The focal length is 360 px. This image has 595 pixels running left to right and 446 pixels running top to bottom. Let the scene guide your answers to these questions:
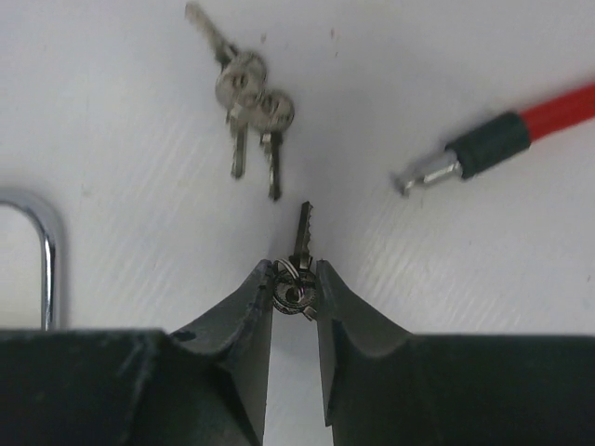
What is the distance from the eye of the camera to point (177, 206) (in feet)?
0.50

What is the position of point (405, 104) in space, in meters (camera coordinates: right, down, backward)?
(0.042, -0.048, -0.143)

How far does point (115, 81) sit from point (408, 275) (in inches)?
5.69

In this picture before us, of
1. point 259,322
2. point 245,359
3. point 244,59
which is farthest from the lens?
point 244,59

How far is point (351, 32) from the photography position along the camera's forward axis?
14.0 cm

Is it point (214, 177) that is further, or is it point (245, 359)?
point (214, 177)

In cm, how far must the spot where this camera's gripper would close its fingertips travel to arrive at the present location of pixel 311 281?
0.9

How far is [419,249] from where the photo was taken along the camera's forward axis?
150mm

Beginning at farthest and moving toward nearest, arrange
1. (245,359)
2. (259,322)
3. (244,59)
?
(244,59) → (259,322) → (245,359)

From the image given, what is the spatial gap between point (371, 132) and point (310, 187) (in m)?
0.03

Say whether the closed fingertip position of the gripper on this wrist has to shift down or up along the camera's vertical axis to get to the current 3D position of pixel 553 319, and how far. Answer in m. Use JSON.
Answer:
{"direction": "down", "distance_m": 0.022}

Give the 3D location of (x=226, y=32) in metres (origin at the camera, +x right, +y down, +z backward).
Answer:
(-0.029, -0.076, -0.142)

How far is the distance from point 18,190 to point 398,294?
168mm

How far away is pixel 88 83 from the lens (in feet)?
0.48

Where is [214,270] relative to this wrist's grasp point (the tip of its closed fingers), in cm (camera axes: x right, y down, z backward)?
(-3.5, 0.2, -0.5)

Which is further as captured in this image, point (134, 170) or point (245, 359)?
point (134, 170)

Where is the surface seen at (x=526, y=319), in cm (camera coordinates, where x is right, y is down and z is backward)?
(9.6, 4.0, -15.1)

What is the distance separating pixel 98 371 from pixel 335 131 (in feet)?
0.42

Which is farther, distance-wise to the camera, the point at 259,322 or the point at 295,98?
the point at 295,98

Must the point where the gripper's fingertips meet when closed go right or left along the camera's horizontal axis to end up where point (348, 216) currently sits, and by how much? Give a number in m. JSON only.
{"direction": "right", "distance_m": 0.022}

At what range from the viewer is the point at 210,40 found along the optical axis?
14.2 cm

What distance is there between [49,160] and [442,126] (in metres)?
0.16

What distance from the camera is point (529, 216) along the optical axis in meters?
0.15

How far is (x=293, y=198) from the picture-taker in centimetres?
14.9

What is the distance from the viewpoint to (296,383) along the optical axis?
15.9 centimetres

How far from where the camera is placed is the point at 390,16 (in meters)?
0.14

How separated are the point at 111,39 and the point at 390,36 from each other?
111 mm
